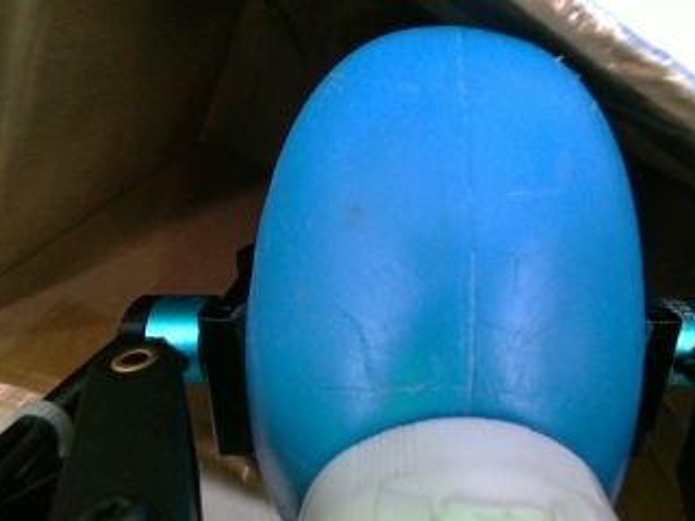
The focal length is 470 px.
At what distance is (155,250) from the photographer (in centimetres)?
14.5

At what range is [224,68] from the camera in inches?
8.64

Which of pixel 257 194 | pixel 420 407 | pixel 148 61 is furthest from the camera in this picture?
pixel 257 194

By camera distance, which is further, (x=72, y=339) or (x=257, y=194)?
(x=257, y=194)

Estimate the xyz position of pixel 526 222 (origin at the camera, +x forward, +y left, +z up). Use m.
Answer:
(0.064, -0.025, 0.005)

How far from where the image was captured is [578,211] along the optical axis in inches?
2.59

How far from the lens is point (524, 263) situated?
0.209 ft

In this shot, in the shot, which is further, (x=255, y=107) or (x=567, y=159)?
(x=255, y=107)

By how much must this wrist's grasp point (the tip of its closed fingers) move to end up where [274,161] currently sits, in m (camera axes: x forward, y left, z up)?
(0.123, 0.052, 0.056)

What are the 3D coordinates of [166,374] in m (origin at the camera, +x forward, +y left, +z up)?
(0.071, 0.027, -0.017)

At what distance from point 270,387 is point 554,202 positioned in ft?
0.161

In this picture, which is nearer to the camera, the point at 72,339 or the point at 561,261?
the point at 561,261

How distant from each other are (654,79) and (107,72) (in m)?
0.116

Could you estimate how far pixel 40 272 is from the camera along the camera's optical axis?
0.115 metres

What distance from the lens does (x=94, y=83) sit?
0.113 metres

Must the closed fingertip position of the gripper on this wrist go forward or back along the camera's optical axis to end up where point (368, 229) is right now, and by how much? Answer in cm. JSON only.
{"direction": "back", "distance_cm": 4.5}

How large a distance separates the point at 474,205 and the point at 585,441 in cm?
3.6

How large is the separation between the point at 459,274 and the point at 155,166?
0.150m

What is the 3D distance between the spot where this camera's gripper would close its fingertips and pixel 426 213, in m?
0.049

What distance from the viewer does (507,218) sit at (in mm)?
64

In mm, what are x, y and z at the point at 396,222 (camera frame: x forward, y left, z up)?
(66, -7, 5)

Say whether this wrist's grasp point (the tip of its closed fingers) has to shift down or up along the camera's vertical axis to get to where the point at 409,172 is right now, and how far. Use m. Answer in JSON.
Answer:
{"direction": "up", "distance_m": 0.020}

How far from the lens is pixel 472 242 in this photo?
0.064 m

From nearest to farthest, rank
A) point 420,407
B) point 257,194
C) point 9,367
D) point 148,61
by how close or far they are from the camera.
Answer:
point 420,407, point 9,367, point 148,61, point 257,194

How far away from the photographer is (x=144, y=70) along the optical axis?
0.137 m

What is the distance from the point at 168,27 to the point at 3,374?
0.106 meters

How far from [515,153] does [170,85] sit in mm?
136
